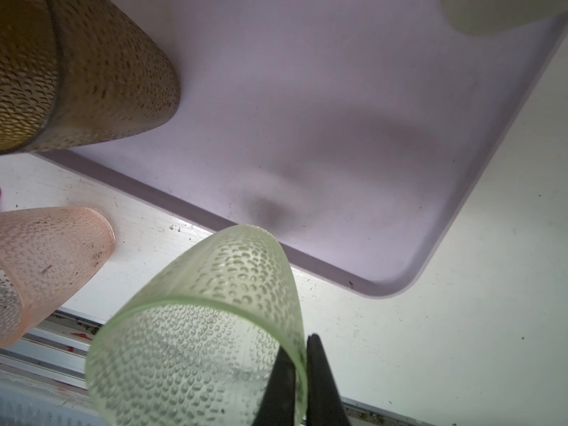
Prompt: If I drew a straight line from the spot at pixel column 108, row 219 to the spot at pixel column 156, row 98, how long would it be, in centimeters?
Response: approx. 12.2 cm

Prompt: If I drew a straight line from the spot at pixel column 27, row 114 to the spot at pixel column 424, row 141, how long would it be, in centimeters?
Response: approx. 20.0 cm

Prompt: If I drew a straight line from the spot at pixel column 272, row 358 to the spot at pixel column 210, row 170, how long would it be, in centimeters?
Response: approx. 12.6 cm

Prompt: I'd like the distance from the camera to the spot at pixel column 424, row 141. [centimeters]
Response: approx. 16.0 cm

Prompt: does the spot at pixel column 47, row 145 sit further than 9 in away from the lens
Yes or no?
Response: no

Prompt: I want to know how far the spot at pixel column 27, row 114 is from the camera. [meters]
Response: approx. 0.089 m

